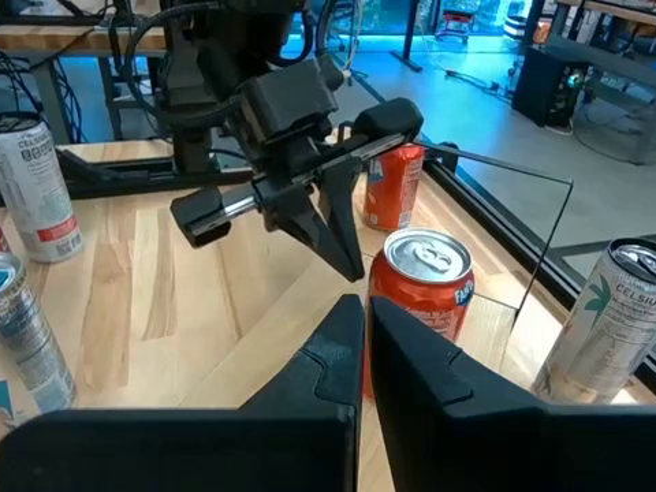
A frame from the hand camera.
What's the z-distance of the spot at pixel (44, 403) from the camera? Tell me briefly. About 0.33 meters from the camera.
Quick one: depth of the spot at pixel (561, 96)? Tell me briefly. Roughly 3.28 meters.
I'm trying to figure out if the spot at pixel (73, 156) or the spot at pixel (550, 49) is closer to the camera. Which? Tell me briefly. The spot at pixel (73, 156) is closest.
How much farther than the spot at pixel (151, 254) is the spot at pixel (532, 145) from the camera? Tell me briefly. Roughly 2.57 meters farther from the camera.
Depth estimate for the spot at pixel (627, 148), please. Tell me briefly. I'd say 3.15 meters.
